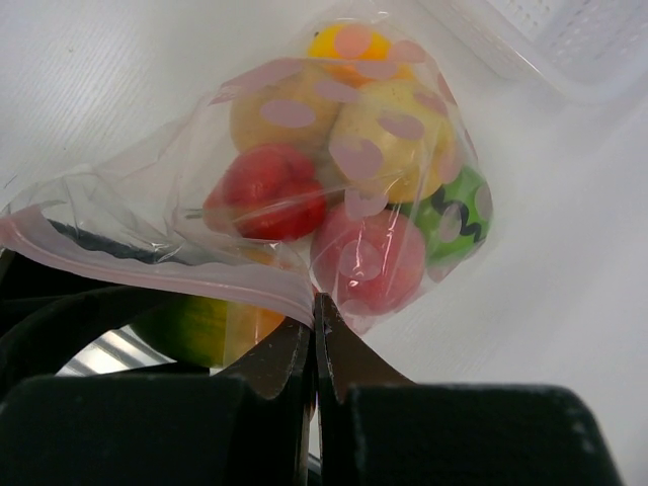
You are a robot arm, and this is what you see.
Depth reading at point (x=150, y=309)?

0.158 m

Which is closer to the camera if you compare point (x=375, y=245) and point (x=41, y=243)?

point (x=41, y=243)

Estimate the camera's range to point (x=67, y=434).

0.031 m

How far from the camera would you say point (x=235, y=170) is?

0.237 m

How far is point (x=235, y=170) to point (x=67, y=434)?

0.218 m

